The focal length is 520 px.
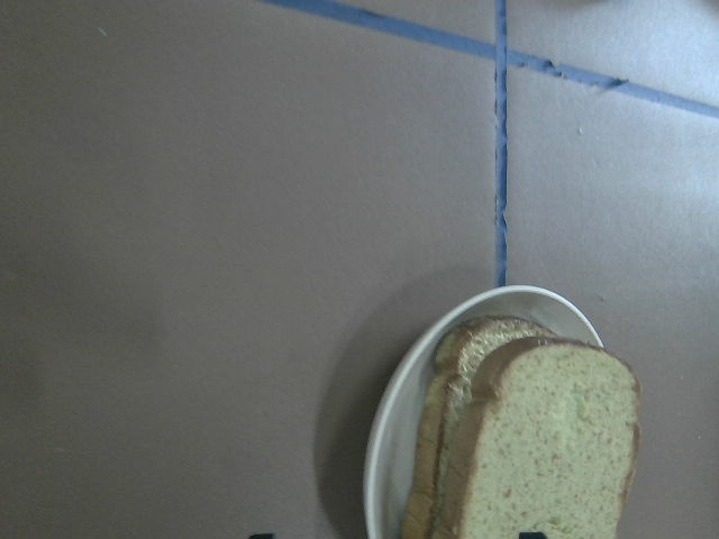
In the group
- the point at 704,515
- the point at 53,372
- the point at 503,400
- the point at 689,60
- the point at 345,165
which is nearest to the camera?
the point at 53,372

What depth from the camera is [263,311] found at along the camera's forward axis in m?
0.251

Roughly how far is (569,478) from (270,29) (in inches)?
10.72

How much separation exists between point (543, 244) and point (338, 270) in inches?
6.23

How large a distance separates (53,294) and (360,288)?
141 mm

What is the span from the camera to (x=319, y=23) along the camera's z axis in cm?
26.3

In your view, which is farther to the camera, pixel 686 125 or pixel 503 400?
pixel 686 125

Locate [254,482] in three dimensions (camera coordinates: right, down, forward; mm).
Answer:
(-51, 101, 251)

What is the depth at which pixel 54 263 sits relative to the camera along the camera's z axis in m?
0.206

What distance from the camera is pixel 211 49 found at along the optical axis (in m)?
0.236

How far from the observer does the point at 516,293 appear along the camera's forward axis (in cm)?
30.6

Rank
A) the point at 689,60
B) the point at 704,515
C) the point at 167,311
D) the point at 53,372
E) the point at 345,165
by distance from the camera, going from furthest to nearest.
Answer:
1. the point at 704,515
2. the point at 689,60
3. the point at 345,165
4. the point at 167,311
5. the point at 53,372

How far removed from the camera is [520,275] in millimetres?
342

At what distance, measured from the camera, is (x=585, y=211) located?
14.78 inches

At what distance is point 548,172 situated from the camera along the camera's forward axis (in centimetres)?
35.4

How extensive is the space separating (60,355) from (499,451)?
7.87 inches

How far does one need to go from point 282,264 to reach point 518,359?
12.4 cm

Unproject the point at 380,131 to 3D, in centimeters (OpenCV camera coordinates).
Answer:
(1.1, -7.6, 28.3)

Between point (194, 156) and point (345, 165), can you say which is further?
point (345, 165)

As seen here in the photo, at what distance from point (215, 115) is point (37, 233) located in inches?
3.50

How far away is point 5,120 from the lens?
197 millimetres

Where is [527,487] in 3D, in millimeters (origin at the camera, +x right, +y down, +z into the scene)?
(84, 108, 262)

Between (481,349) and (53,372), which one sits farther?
(481,349)
